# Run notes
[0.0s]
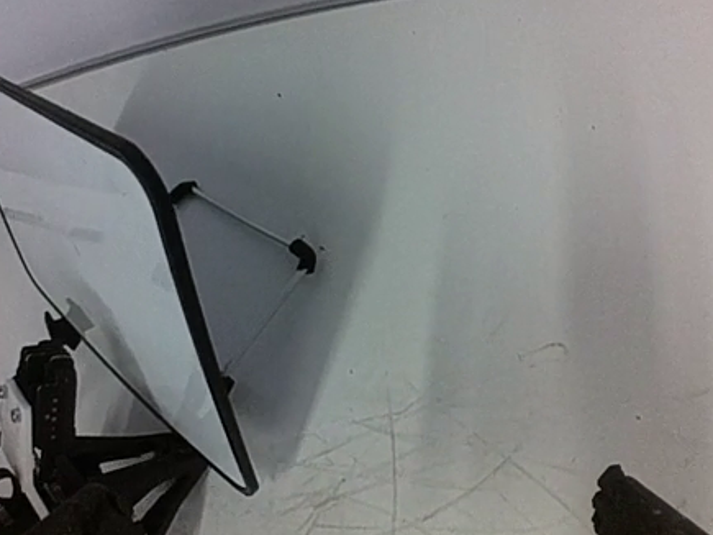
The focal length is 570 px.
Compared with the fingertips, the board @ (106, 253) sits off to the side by 11 cm to the left.
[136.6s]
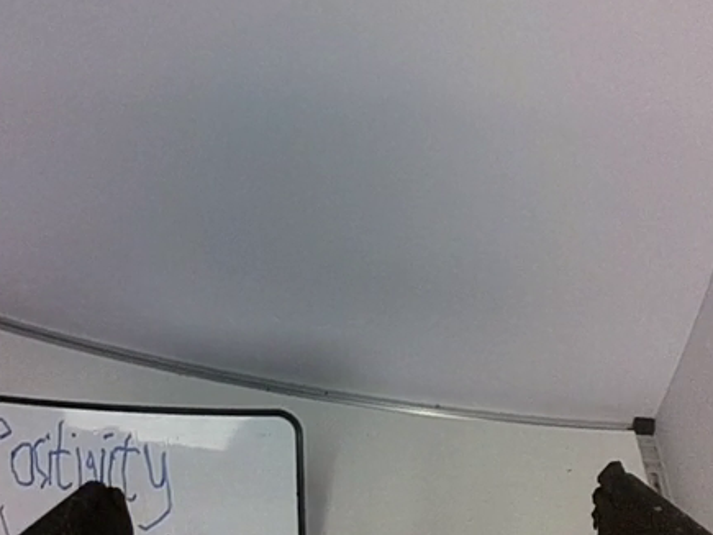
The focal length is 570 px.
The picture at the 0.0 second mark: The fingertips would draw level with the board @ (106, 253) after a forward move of 14 cm.
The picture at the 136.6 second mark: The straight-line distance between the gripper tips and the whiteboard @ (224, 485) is 38 cm.
